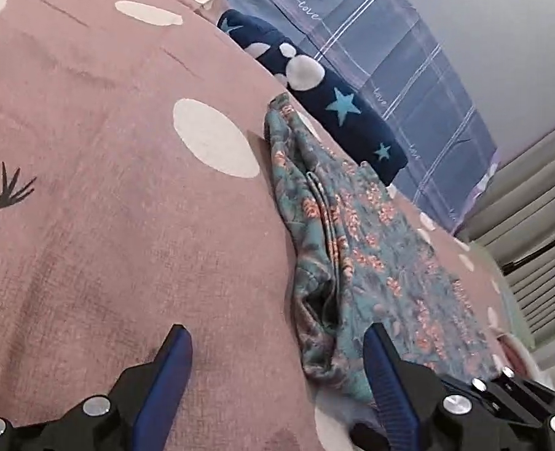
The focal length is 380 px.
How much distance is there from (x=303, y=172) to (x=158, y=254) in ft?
0.476

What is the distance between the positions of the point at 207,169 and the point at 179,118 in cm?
3.8

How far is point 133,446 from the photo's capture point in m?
0.065

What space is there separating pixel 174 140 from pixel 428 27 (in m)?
1.273

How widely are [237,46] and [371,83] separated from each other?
30.62 inches

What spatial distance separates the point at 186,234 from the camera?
0.148m

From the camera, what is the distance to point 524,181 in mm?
1569

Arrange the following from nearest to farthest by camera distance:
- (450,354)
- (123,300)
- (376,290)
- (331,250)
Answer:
(123,300)
(331,250)
(376,290)
(450,354)

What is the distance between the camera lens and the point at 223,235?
166mm

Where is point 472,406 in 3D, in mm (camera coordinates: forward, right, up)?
(70, 44, -41)

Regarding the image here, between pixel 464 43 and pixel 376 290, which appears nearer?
pixel 376 290

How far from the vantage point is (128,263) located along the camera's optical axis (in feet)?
0.387

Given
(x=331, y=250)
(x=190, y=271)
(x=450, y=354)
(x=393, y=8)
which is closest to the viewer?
(x=190, y=271)

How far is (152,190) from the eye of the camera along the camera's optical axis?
0.148 m

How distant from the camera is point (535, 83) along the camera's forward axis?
1.370 m

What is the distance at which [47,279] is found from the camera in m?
0.093

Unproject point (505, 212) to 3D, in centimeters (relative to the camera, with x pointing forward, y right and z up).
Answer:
(158.7, 110.0, 7.1)

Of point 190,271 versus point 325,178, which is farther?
point 325,178

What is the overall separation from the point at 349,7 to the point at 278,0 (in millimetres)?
233

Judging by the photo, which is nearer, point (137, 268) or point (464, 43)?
point (137, 268)

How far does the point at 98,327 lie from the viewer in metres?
0.096

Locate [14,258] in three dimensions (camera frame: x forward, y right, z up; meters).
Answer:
(0.090, -0.076, -0.009)

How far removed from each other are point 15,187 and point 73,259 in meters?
0.033
